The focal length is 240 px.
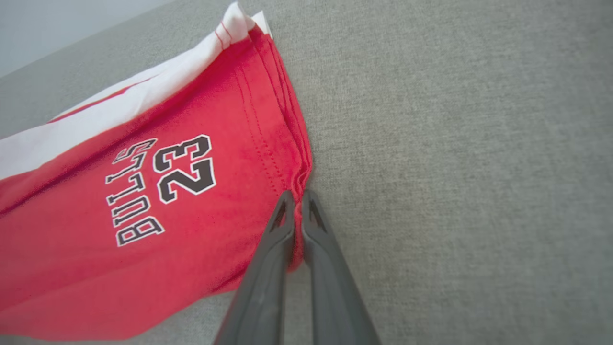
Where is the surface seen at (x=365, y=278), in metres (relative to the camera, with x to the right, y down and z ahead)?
(0.023, 0.040, 0.087)

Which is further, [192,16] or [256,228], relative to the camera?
[192,16]

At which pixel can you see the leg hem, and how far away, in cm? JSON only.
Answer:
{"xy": [297, 191], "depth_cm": 10.0}

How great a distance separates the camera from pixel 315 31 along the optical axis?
0.449 ft

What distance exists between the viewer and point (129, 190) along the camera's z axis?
0.117m

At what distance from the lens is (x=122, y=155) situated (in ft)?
0.415

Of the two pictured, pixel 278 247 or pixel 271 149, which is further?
pixel 271 149

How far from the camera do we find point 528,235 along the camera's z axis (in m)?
0.079

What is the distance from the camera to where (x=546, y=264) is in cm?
7.6

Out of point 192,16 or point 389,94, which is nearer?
point 389,94

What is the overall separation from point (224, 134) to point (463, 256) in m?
0.113

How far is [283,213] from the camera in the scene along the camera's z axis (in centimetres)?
8.7

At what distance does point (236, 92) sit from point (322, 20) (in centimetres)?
6.9

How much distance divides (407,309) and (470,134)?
0.238 feet

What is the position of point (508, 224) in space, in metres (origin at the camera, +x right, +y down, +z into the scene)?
(0.074, 0.019, 0.082)

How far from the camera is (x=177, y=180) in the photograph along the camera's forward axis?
0.112 metres

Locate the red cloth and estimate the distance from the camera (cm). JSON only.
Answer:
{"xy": [143, 230], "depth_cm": 11.0}

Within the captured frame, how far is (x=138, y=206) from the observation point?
0.114m

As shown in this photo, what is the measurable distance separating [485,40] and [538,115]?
4.4cm
